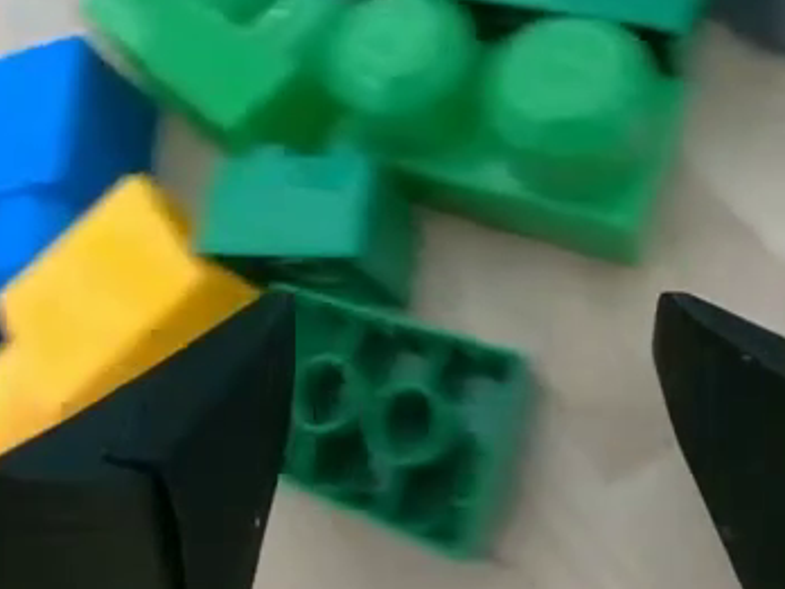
1. On which side of the small green brick at (219, 34), left or right as the camera sees it, should a brace go so it doesn't tip when the gripper pulls it sideways?
right
2. Suppose the image is cut down the middle and the two halves trade places. Would the small green brick at (219, 34) then sit in the right-hand half?
yes
